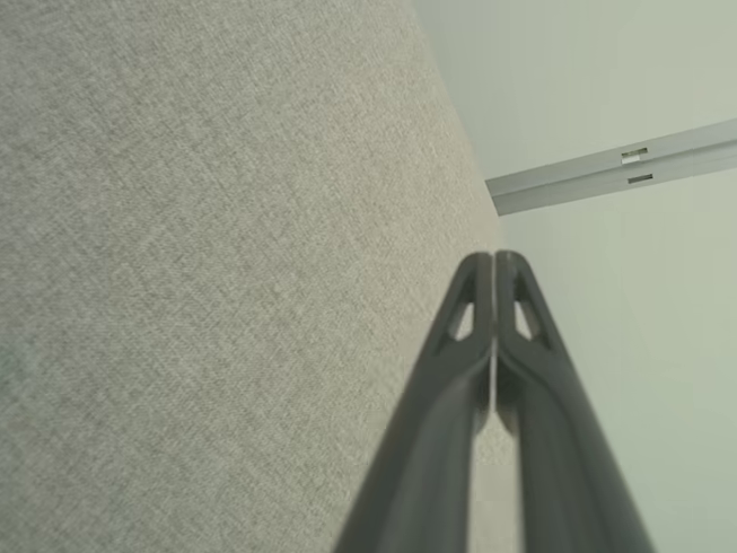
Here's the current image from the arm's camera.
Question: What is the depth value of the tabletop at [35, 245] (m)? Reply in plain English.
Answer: The tabletop at [35, 245] is at a depth of 0.143 metres.

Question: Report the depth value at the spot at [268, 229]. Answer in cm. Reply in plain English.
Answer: The depth of the spot at [268, 229] is 20.6 centimetres.

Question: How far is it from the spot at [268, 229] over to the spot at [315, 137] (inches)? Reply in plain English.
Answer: The spot at [268, 229] and the spot at [315, 137] sit about 2.1 inches from each other.

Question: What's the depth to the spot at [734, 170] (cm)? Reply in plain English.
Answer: The camera sees the spot at [734, 170] at a depth of 62.7 centimetres.

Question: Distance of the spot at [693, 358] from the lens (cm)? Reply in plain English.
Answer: Measured from the camera, the spot at [693, 358] is 81.8 centimetres away.

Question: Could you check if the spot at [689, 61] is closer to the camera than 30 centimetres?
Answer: No

